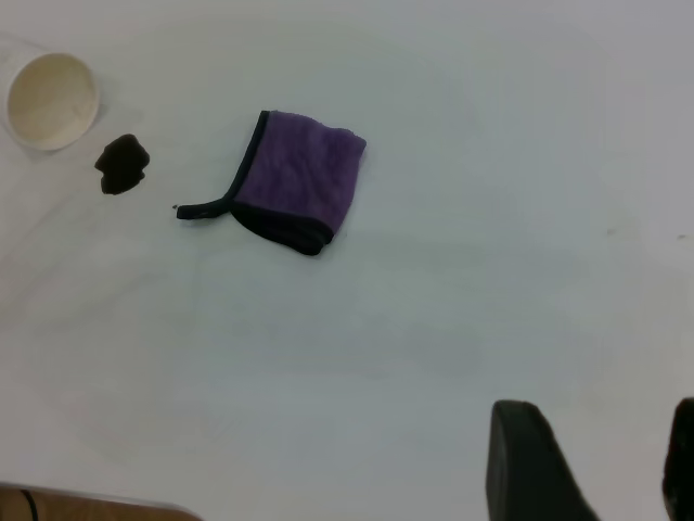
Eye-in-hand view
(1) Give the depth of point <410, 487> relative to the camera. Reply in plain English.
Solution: I'd say 46.8 cm.
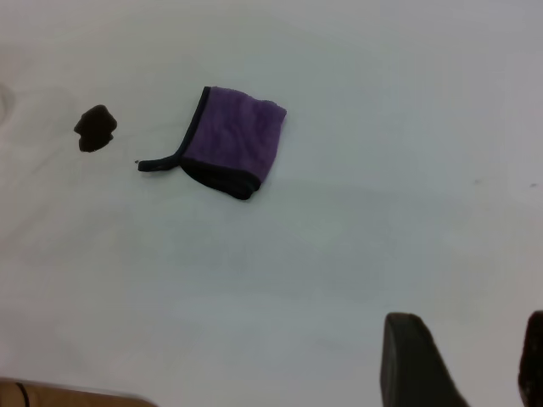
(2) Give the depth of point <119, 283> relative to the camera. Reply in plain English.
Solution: I'd say 51.6 cm.
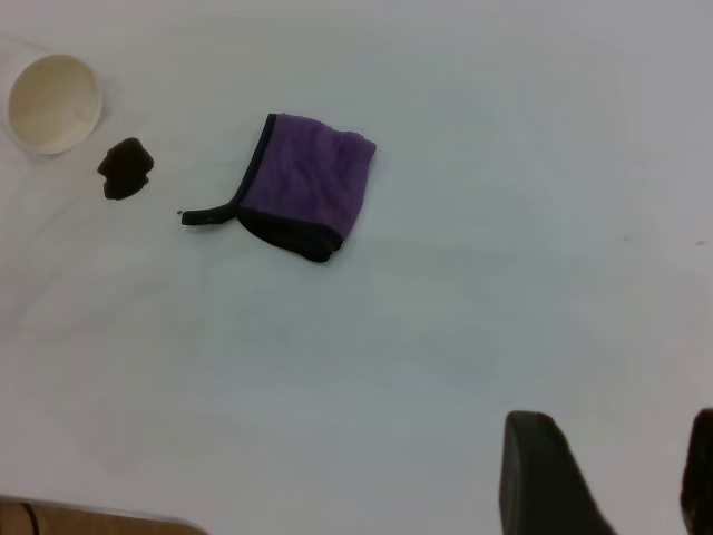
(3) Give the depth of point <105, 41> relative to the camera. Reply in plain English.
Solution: I'd say 69.2 cm.
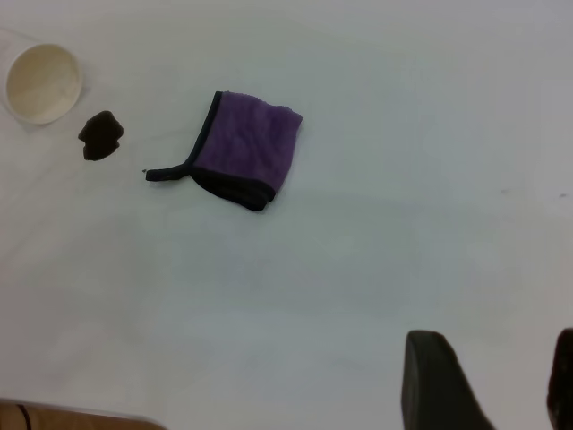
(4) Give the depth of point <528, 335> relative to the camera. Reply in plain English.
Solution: I'd say 49.6 cm.
